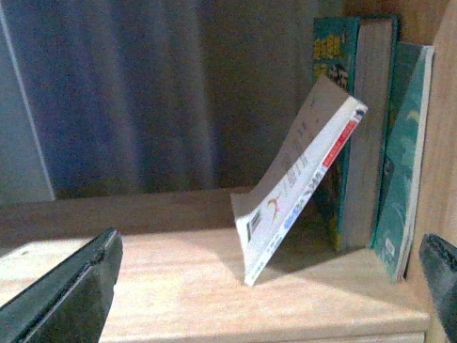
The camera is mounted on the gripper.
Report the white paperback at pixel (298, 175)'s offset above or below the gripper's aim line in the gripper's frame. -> You'd move 12.5 centimeters down.
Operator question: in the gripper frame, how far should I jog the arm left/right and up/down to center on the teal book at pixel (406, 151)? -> Move 14.3 centimeters right and 8.7 centimeters down.
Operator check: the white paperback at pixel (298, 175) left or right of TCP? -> That's right.
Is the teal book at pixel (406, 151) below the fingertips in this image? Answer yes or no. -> No.
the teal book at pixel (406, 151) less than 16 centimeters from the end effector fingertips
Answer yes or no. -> no
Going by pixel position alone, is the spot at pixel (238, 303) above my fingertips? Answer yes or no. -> No.
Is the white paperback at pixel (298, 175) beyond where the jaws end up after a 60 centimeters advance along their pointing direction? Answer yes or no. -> no
